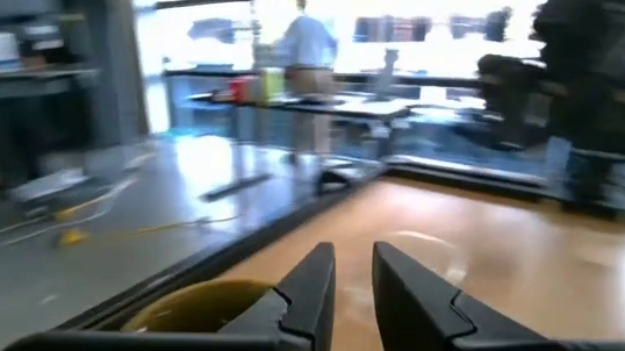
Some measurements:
| camera depth of point (28,73) | 2.88 metres. |
| real distance point (27,144) to point (589,264) | 3.54 metres. |
| camera-to-point (220,21) distance | 3.59 metres. |
| camera range to point (22,292) | 1.61 metres. |
| point (27,144) depth value | 2.88 metres. |
| point (101,197)/point (589,264) closer to camera | Point (589,264). |
